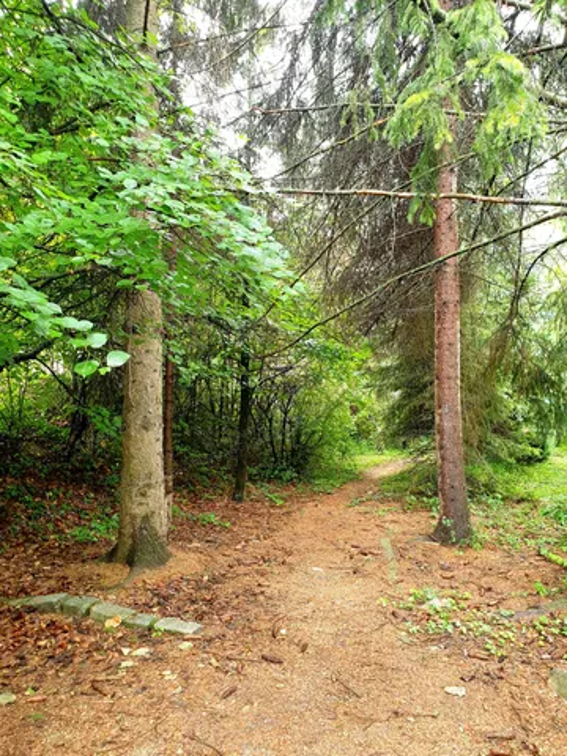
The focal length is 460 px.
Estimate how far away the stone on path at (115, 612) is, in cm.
361.7
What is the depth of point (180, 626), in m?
3.453
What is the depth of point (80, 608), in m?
3.689
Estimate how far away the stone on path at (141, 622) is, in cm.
349.2
